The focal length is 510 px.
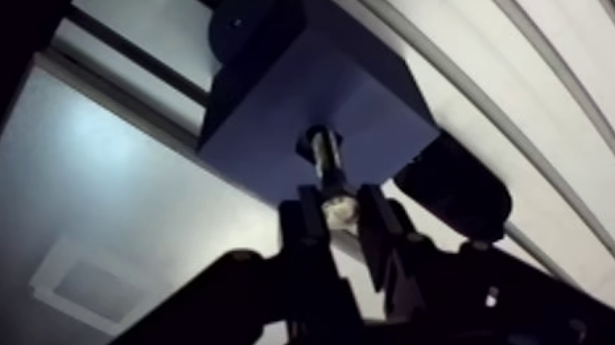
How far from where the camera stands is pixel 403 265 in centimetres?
13.0

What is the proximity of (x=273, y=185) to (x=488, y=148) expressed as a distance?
6.05 inches

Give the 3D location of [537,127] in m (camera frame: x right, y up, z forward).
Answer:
(0.146, 0.027, 0.296)

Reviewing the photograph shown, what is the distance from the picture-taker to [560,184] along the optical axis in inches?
13.23

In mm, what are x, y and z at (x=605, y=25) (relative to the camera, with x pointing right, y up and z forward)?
(179, 84, 254)

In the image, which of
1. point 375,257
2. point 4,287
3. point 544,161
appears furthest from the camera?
point 4,287

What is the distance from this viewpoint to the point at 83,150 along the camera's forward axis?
0.904 ft

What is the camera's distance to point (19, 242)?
0.320 m

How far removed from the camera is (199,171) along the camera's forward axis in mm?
290

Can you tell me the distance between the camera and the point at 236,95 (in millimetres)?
206

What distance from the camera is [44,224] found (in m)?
0.310

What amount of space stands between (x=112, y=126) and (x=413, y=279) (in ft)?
0.675

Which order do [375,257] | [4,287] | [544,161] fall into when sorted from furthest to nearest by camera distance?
[4,287] → [544,161] → [375,257]

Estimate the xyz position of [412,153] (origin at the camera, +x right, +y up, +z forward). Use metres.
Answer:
(0.046, 0.008, 0.217)

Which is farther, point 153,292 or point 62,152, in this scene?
point 153,292

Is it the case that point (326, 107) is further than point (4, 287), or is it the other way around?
point (4, 287)

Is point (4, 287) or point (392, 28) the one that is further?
point (4, 287)

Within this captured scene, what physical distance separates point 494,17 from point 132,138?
211 millimetres

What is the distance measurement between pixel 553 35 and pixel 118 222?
11.47 inches

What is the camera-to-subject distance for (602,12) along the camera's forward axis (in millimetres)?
249

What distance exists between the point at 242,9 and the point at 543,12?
0.538 ft

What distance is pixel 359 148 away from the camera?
8.40 inches

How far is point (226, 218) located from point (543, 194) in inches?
8.60
